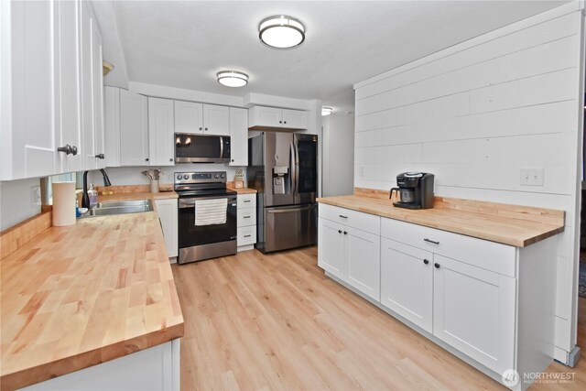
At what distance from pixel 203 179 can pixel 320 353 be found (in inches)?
118

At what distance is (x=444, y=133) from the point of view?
7.95ft

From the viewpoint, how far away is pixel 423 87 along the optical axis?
102 inches

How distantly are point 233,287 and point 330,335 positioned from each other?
46.4 inches

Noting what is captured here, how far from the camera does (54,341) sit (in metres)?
0.61

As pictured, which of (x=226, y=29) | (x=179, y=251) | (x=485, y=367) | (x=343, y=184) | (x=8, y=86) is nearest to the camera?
(x=8, y=86)

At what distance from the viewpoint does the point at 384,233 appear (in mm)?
2266

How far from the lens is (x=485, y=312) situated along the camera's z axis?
1.58 m

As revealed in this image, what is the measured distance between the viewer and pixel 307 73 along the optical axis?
3061mm

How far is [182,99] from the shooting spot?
11.9 ft

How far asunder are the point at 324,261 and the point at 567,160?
2.13 metres

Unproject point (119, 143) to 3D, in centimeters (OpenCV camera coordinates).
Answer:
(-196, -59, 314)

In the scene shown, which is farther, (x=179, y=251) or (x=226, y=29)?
(x=179, y=251)

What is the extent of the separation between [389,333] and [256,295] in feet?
4.04

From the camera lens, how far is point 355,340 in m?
1.99

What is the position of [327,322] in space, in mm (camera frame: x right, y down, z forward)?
(274, 1016, 2215)

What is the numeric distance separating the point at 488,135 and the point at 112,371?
2561mm

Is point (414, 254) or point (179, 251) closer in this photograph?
point (414, 254)

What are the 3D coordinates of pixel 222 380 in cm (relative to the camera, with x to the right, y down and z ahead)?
(-41, 109, 163)

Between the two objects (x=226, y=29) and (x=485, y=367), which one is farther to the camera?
(x=226, y=29)

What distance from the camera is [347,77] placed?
3160mm

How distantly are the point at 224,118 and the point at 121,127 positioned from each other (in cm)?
129

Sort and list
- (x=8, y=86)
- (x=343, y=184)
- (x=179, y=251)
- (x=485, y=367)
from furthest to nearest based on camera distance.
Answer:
1. (x=343, y=184)
2. (x=179, y=251)
3. (x=485, y=367)
4. (x=8, y=86)
